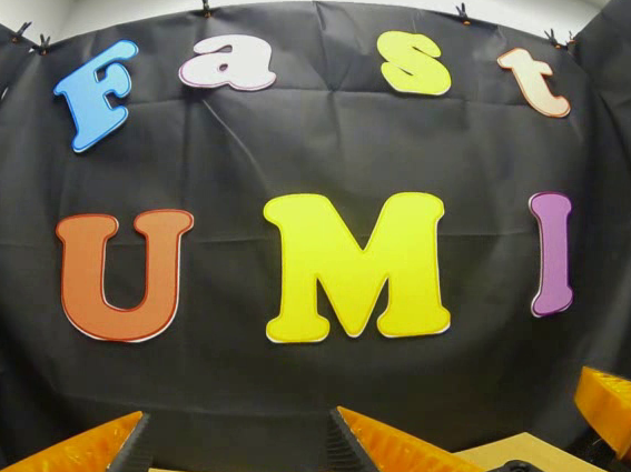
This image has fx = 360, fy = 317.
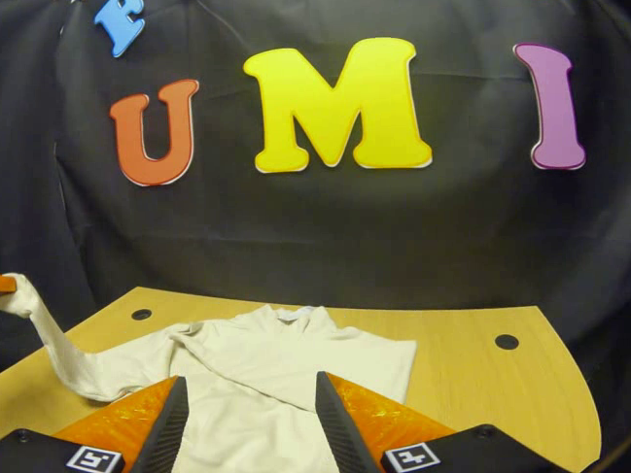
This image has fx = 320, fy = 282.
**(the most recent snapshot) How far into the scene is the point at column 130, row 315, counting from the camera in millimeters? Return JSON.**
{"estimate_mm": 693}

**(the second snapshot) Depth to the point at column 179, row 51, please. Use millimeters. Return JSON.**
{"estimate_mm": 615}

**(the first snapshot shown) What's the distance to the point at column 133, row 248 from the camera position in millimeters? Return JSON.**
{"estimate_mm": 625}

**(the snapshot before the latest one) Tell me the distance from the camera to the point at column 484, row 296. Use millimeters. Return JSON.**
{"estimate_mm": 639}

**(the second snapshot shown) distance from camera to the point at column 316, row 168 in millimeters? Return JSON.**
{"estimate_mm": 622}

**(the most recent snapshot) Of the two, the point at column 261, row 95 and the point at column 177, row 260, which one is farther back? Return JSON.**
{"estimate": "point at column 177, row 260"}

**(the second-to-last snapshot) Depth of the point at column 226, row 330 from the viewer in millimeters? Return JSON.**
{"estimate_mm": 587}

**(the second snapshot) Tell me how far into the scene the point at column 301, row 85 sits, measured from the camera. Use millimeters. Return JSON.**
{"estimate_mm": 568}

